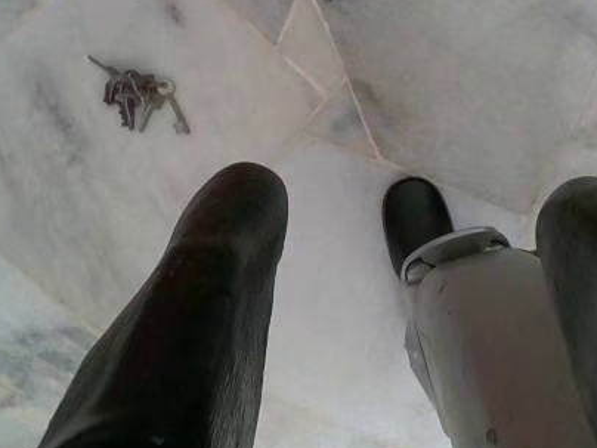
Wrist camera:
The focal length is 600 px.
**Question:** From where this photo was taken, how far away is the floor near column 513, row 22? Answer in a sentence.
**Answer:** The floor near column 513, row 22 is at a depth of 23.6 in.

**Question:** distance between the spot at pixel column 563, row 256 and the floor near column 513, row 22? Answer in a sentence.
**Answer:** The direct distance between the spot at pixel column 563, row 256 and the floor near column 513, row 22 works out to 23.0 in.

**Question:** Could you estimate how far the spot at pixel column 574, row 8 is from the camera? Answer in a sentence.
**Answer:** The distance from the camera to the spot at pixel column 574, row 8 is 23.2 in.

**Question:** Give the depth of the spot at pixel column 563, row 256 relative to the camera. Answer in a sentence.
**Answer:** The scene depth at the spot at pixel column 563, row 256 is 3.5 in.

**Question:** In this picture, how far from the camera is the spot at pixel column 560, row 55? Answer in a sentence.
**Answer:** Seen from the camera, the spot at pixel column 560, row 55 lies at a depth of 23.5 in.

